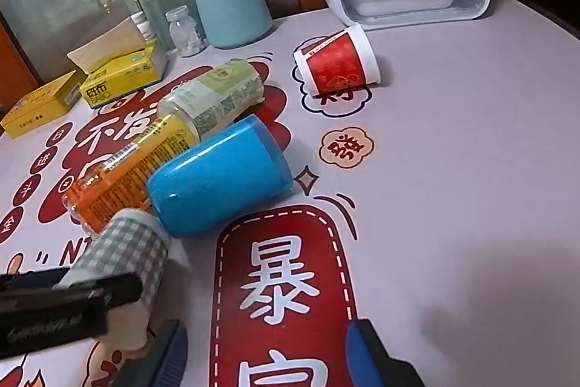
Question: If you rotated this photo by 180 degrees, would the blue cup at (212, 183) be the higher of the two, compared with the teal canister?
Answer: Yes.

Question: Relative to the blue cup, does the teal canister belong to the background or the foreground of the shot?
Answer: The background.

